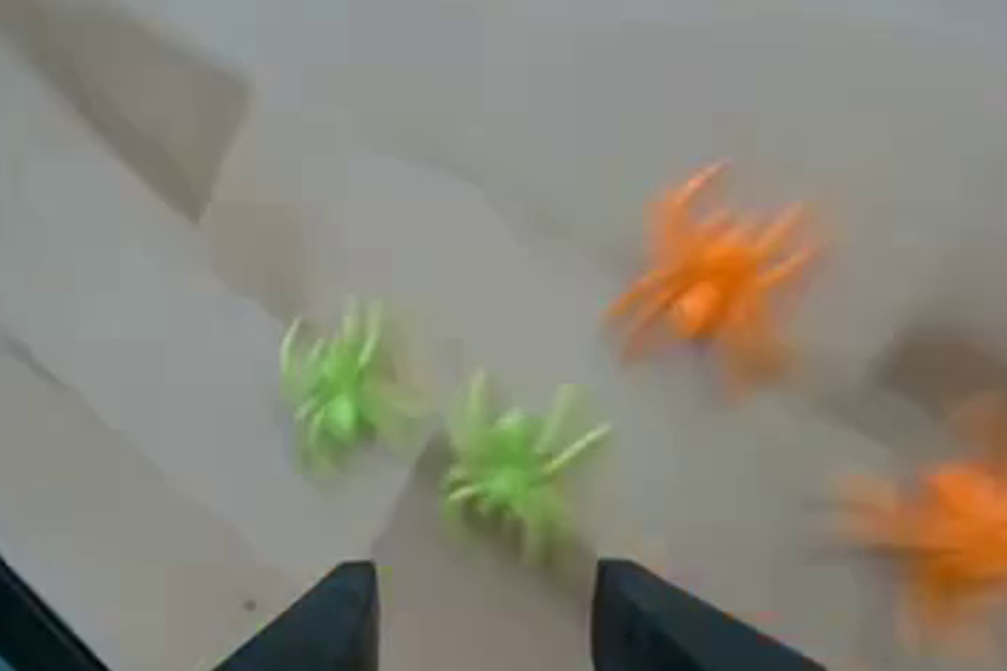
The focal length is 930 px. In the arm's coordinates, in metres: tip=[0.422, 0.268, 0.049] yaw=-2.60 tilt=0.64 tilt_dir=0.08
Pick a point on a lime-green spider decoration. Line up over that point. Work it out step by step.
Lime-green spider decoration: pixel (510, 467)
Going straight down, the gripper lands at: (645, 529)
Gap right in the image: about -0.024 m
Gap up in the image: about 0.009 m
Image right, in the arm's axes = (cos(yaw), sin(yaw)) = (cos(-2.60), sin(-2.60)) = (-0.857, -0.516)
Image up, in the arm's axes = (-sin(yaw), cos(yaw)) = (0.516, -0.857)
Move = gap right * image right + gap up * image up = -0.024 * (-0.857, -0.516) + 0.009 * (0.516, -0.857) = (0.025, 0.005) m
New position = tip + move = (0.422, 0.268) + (0.025, 0.005) = (0.447, 0.273) m
Length of the move = sqrt(0.025^2 + 0.005^2) = 0.025 m
Lined up already (within 0.02 m)? 0.025 >= 0.02, so no
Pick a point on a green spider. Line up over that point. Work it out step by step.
Green spider: pixel (339, 388)
Going straight down, the gripper lands at: (645, 529)
Gap right in the image: about -0.060 m
Gap up in the image: about 0.022 m
Image right, in the arm's axes = (cos(yaw), sin(yaw)) = (cos(-2.60), sin(-2.60)) = (-0.857, -0.516)
Image up, in the arm's axes = (-sin(yaw), cos(yaw)) = (0.516, -0.857)
Move = gap right * image right + gap up * image up = -0.060 * (-0.857, -0.516) + 0.022 * (0.516, -0.857) = (0.063, 0.012) m
New position = tip + move = (0.422, 0.268) + (0.063, 0.012) = (0.485, 0.280) m
Length of the move = sqrt(0.063^2 + 0.012^2) = 0.064 m
Lined up already (within 0.02 m)? 0.064 >= 0.02, so no
